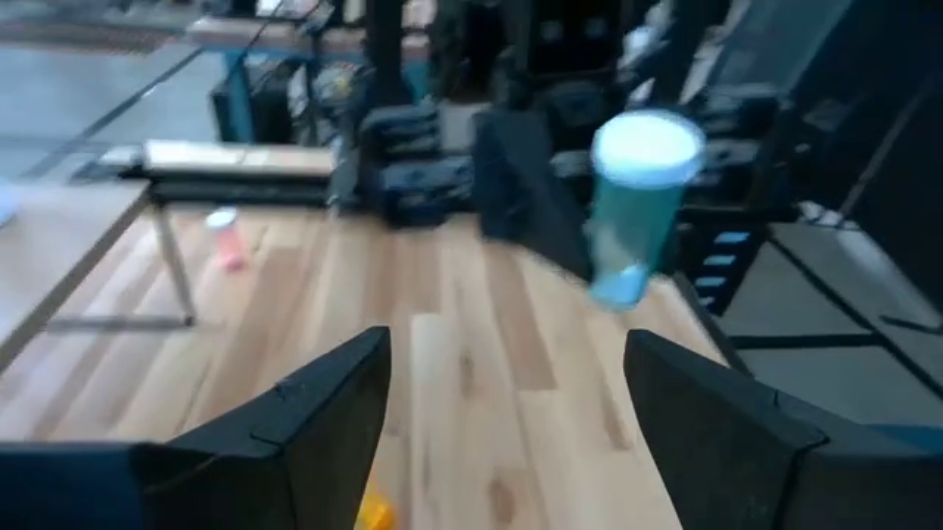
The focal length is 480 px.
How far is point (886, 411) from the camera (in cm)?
156.9
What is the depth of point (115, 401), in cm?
37.2
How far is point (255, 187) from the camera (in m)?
0.62
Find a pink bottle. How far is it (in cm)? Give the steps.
Position in the image: (221, 220)
Edge pixels: (219, 210), (233, 270)
Apparent size = √((233 − 219)² + (270 − 210)²) = 62 px
Actual size ≈ 6.7 cm
Depth = focal length × actual size ÷ apparent size = 480 × 6.7 ÷ 62 = 51.9 cm
